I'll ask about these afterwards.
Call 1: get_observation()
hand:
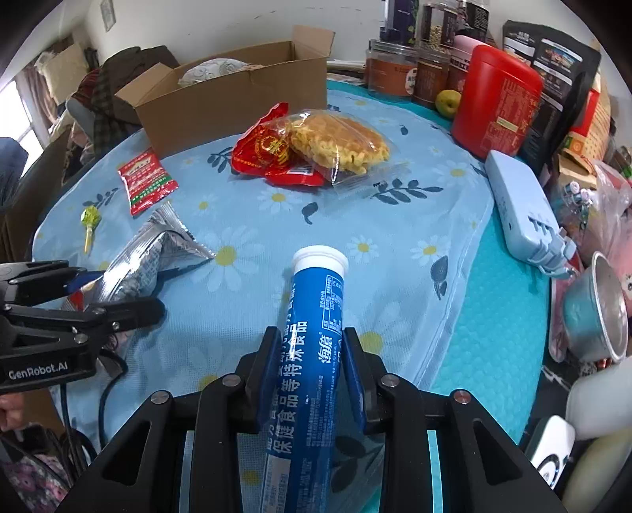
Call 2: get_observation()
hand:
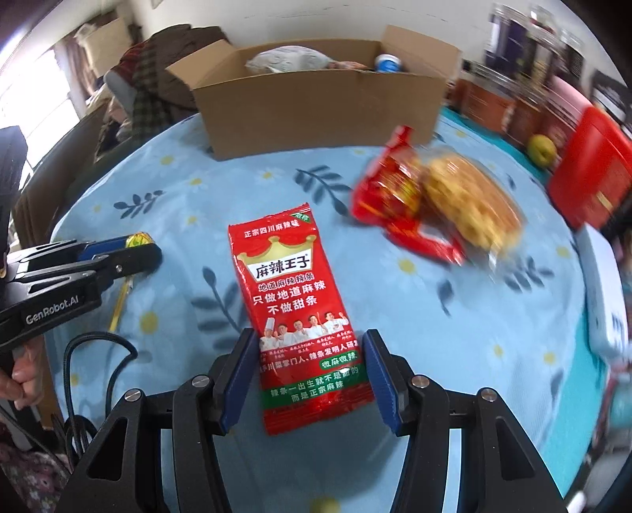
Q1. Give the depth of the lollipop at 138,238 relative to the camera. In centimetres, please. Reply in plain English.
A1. From the lens, the lollipop at 138,238 is about 14.5 cm away.

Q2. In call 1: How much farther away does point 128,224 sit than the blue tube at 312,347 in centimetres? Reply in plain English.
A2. The depth of point 128,224 exceeds that of the blue tube at 312,347 by 9.1 cm.

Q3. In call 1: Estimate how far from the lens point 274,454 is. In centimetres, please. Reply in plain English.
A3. Point 274,454 sits 7.3 cm from the camera.

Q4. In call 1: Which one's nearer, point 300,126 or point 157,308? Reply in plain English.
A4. Between point 157,308 and point 300,126, the nearer to the camera turns out to be point 157,308.

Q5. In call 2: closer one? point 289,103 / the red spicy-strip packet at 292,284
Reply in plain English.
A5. Between point 289,103 and the red spicy-strip packet at 292,284, the one closer to the camera is the red spicy-strip packet at 292,284.

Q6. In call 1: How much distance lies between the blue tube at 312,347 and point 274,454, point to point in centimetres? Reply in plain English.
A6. Measured point to point, the blue tube at 312,347 and point 274,454 are 4.8 cm apart.

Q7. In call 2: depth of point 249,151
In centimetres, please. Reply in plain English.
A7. Measured from the camera, point 249,151 is 21.5 cm away.

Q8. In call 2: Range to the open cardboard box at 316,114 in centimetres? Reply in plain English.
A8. Measured from the camera, the open cardboard box at 316,114 is 18.3 cm away.

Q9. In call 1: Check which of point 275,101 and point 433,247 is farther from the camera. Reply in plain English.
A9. Of point 275,101 and point 433,247, the more remote from the camera is point 275,101.

